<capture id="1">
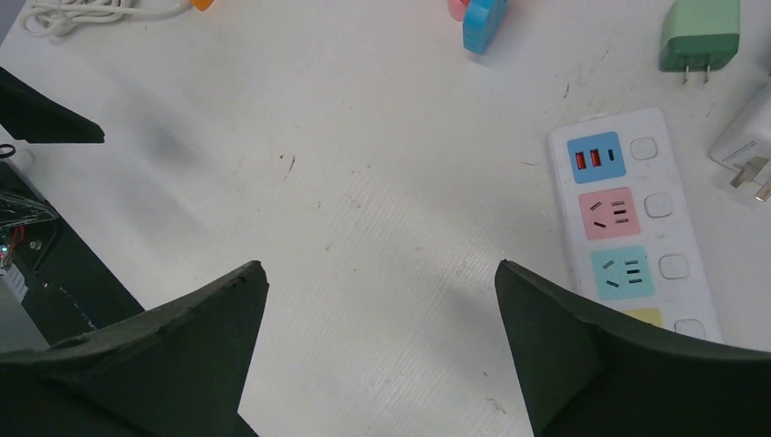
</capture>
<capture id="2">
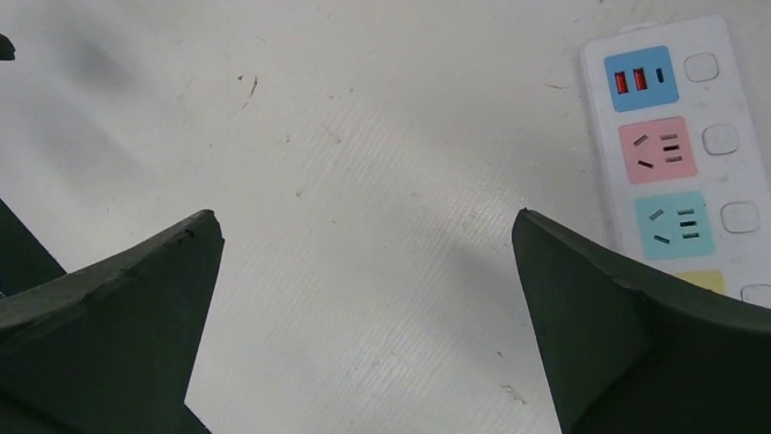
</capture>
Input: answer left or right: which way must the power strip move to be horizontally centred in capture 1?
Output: Left
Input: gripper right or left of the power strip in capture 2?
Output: Left
